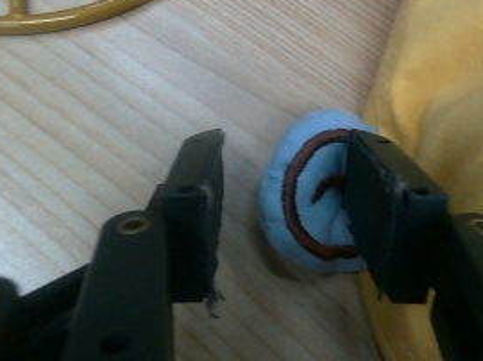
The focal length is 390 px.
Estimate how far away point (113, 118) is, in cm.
11.4
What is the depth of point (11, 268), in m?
0.098
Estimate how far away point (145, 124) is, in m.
0.115
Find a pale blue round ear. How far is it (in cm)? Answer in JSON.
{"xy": [306, 220], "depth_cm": 9.0}
